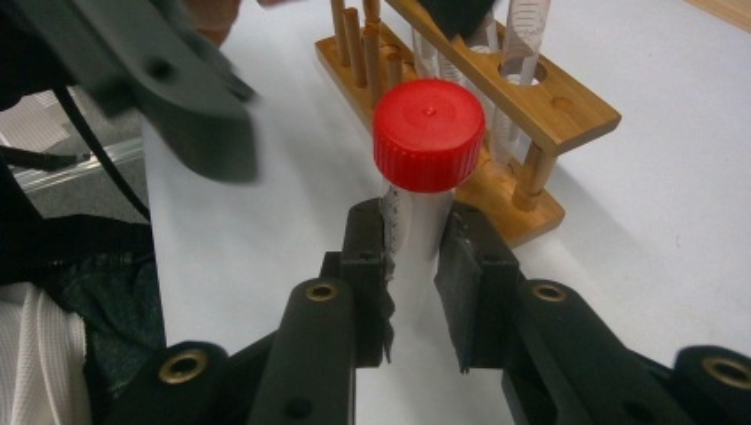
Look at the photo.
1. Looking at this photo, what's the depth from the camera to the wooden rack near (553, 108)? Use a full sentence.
The depth of the wooden rack near (553, 108) is 16.7 centimeters.
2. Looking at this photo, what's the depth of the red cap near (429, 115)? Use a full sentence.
The depth of the red cap near (429, 115) is 5.6 centimeters.
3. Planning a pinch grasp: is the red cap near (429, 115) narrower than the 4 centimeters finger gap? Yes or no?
yes
